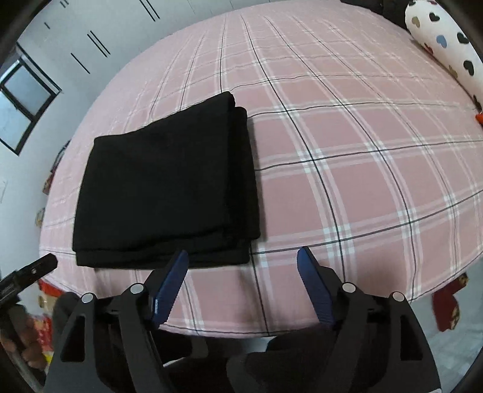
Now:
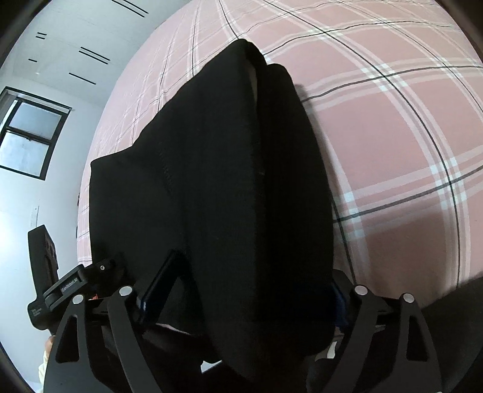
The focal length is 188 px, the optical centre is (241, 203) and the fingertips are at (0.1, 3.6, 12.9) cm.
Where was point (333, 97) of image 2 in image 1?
[272, 173]
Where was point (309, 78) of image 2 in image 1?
[262, 153]
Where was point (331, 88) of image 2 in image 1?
[273, 165]
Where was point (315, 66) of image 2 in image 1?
[268, 142]
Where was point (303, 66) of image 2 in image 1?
[260, 139]
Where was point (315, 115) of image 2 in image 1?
[260, 182]
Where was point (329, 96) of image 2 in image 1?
[270, 171]
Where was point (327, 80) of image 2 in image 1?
[272, 157]
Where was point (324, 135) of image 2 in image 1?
[263, 197]
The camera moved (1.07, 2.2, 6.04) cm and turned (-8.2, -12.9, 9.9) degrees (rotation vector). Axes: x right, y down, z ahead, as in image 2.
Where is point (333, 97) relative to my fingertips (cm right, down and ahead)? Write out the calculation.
Same point in image 1: (272, 173)
Lens distortion: too large to triangulate
Estimated depth: about 11.7 cm
Right of the camera: about 7.1 cm
Down from the camera: about -8.3 cm
From the fingertips = (right, down, depth) - fingertips = (7.1, -8.3, 11.7) - (0.1, 3.6, 12.9) = (7.0, -11.9, -1.2) cm
If I closed now, would that point be between the fingertips? no
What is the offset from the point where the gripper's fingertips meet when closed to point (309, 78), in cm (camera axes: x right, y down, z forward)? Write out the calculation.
Same point in image 1: (262, 153)
Lens distortion: too large to triangulate
Estimated depth: about 12.9 cm
Right of the camera: about 5.9 cm
Down from the camera: about -11.0 cm
From the fingertips = (right, down, depth) - fingertips = (5.9, -11.0, 12.9) - (0.1, 3.6, 12.9) = (5.8, -14.6, 0.0) cm
If I closed now, would that point be between the fingertips? no
